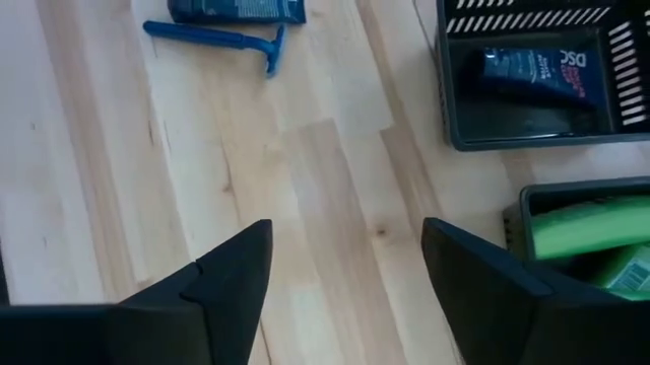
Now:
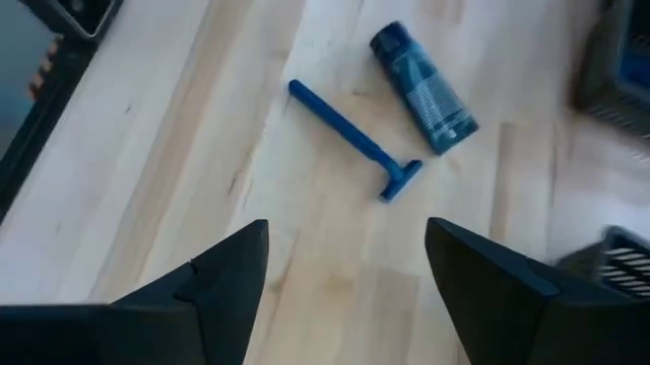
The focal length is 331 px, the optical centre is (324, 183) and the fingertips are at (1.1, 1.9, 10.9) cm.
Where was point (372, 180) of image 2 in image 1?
[256, 64]
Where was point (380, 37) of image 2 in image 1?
out of view
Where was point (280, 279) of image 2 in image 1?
[228, 181]
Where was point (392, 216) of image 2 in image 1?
[285, 83]
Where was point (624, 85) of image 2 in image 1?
out of view
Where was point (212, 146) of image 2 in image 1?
[118, 115]
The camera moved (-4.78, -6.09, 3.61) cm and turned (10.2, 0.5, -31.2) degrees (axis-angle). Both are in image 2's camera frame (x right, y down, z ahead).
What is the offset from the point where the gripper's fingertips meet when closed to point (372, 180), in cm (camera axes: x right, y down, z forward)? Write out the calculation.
Same point in image 1: (256, 64)
Lens distortion: small
With the camera's turn undone = (256, 64) rotated by (-10.2, -0.5, 31.2) degrees = (309, 107)
Shift in y = 107 - 180 = -73 px
Pixels from centre = 107 - 183 = -76 px
Depth = (focal length * move down - pixels from centre * move ahead) / shift = (331 * (-6.09) - (-76) * 3.61) / (-73) = (-2015.79 - (-274.36)) / (-73) = -1741.43 / (-73) = 23.9 cm
Right of the camera = (x - centre x) * depth / focal length = (372 - 324) * 23.9 / 331 = 3.5 cm
Down from the camera = (y - centre y) * depth / focal length = (180 - 183) * 23.9 / 331 = -0.2 cm
From the fingertips = (right, down, depth) - fingertips = (3.5, -0.2, 23.9) - (1.1, 1.9, 10.9) = (2.4, -2.1, 13.0) cm
Between the fingers? no
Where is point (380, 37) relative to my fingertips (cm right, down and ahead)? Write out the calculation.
Same point in image 1: out of view, so can't triangulate
Depth by eye ≈ 24.4 cm
Right of the camera = (x - centre x) * depth / focal length = (380 - 324) * 24.4 / 331 = 4.1 cm
Down from the camera = (y - centre y) * depth / focal length = (37 - 183) * 24.4 / 331 = -10.8 cm
From the fingertips = (right, down, depth) - fingertips = (4.1, -10.8, 24.4) - (1.1, 1.9, 10.9) = (3.0, -12.7, 13.5) cm
Between the fingers? no
